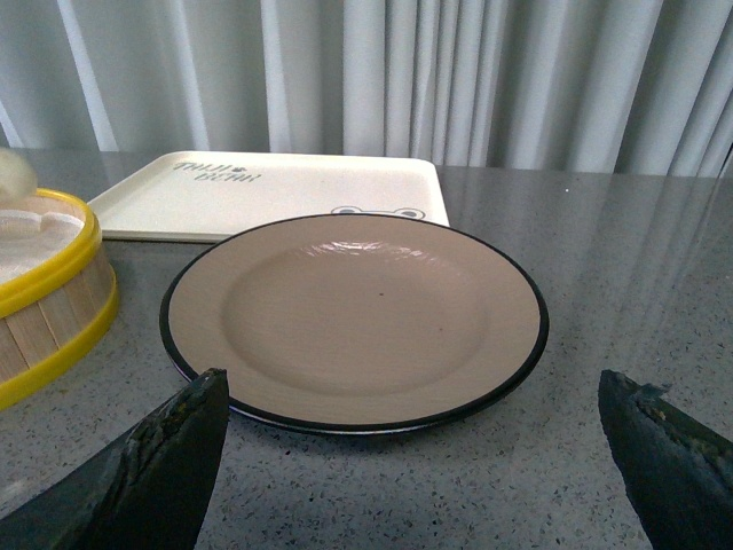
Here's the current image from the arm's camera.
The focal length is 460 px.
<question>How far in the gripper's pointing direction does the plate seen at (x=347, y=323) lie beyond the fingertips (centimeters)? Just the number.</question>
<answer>17.0</answer>
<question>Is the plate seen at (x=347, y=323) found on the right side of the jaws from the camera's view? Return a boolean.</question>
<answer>false</answer>
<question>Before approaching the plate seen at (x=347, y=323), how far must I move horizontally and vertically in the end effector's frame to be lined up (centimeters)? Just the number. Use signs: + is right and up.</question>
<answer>(-2.1, -10.5)</answer>
